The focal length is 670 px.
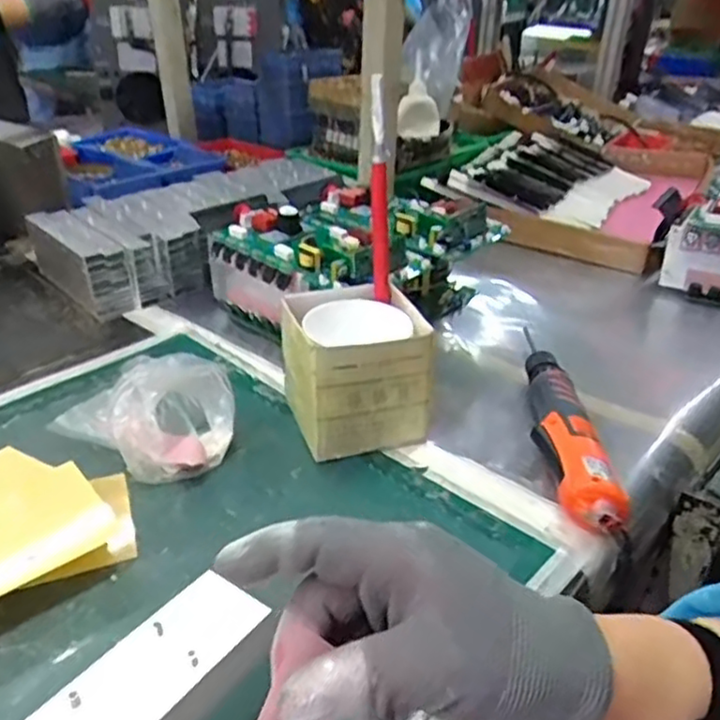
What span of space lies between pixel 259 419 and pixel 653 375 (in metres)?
0.58

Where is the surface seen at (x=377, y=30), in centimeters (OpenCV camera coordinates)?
(2.2, -40.9, 83.0)

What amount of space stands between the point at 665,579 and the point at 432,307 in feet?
1.28

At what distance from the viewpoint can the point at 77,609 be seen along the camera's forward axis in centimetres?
43.8

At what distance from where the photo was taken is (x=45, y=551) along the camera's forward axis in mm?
448

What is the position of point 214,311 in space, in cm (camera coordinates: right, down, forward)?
(-17.6, -5.8, 80.7)

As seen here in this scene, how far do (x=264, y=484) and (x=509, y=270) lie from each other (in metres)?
0.59

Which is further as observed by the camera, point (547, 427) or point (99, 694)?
point (547, 427)

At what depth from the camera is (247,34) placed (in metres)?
1.42

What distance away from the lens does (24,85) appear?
6.778ft

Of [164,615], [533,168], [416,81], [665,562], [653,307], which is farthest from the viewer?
[533,168]

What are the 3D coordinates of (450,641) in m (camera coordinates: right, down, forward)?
(0.033, 0.104, 0.246)

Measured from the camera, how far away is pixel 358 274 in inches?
25.28

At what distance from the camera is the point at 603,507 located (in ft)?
1.54

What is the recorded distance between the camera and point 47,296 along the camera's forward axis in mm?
831

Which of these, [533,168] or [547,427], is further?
[533,168]

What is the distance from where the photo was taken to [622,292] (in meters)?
0.91

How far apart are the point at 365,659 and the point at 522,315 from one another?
0.76 meters

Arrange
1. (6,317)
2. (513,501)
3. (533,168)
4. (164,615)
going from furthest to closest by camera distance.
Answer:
(533,168) → (6,317) → (513,501) → (164,615)

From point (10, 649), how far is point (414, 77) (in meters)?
0.90

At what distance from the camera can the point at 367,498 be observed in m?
0.53

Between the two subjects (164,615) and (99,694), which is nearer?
(99,694)

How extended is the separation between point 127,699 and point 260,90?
1.08 meters
